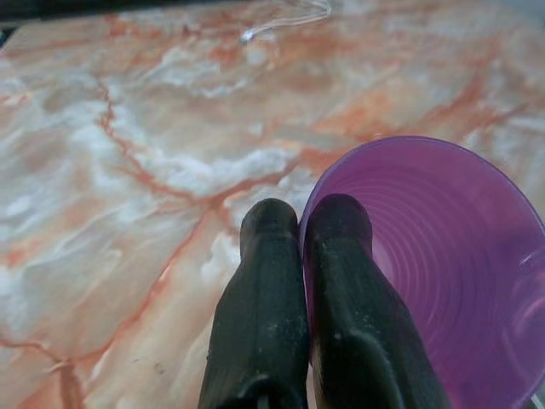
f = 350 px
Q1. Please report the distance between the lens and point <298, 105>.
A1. 36.6 centimetres, roughly.

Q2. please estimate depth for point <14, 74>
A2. 47.0 centimetres, roughly.

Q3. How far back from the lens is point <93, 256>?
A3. Close to 24.3 centimetres.

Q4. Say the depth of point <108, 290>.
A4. Around 22.6 centimetres.

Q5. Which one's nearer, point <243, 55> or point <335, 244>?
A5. The closer one is point <335, 244>.

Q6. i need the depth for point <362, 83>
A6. About 38.7 centimetres.

